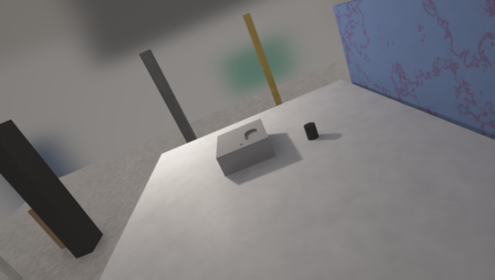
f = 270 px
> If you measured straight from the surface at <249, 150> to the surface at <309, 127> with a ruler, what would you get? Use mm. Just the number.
181
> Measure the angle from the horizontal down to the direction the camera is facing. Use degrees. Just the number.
22
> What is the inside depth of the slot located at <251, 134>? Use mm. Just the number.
10
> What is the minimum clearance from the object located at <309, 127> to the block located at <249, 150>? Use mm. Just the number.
105
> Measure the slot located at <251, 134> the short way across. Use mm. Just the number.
42
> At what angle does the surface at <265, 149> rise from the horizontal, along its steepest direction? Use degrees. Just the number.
90
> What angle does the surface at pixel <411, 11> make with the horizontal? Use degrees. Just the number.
90
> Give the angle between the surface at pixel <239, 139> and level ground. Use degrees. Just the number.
0
